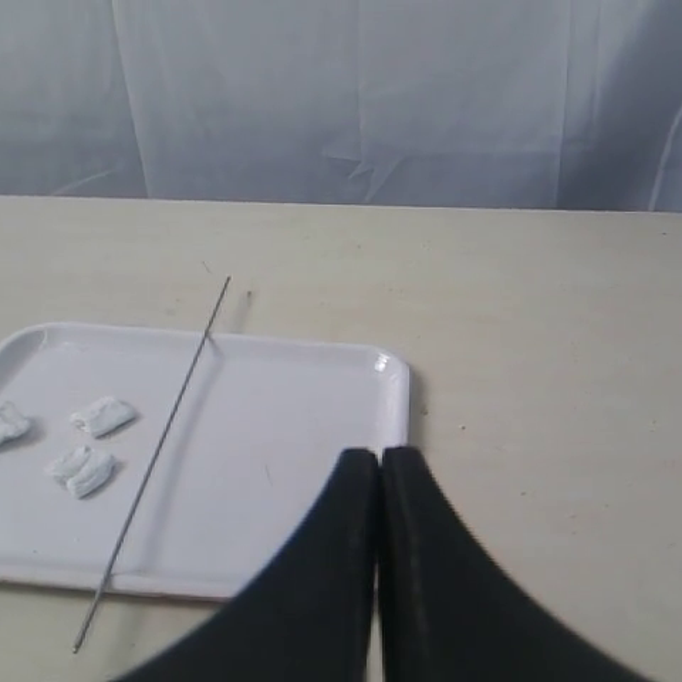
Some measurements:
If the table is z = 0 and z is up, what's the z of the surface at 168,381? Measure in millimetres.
0 mm
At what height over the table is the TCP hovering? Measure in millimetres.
181 mm
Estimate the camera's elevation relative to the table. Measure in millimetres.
270 mm
